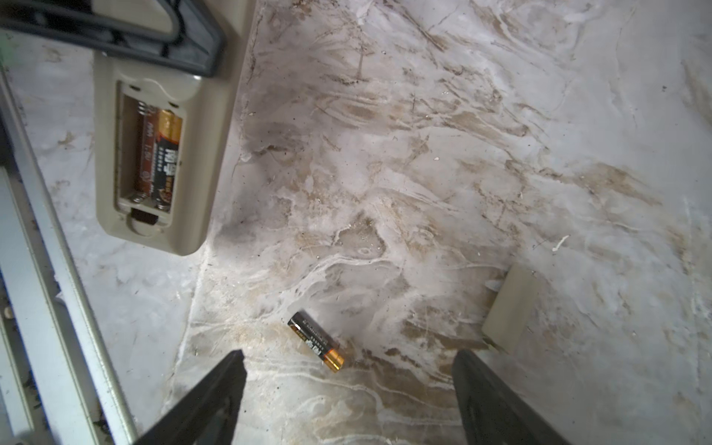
If a crop mistakenly cut the batteries out of the photo, which half was removed, right or left? Answer in JSON.
Answer:
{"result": "left"}
Ignoring the half of the frame that the batteries is missing from, which half remains to look at, left or right? Answer in JSON.
Answer:
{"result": "left"}
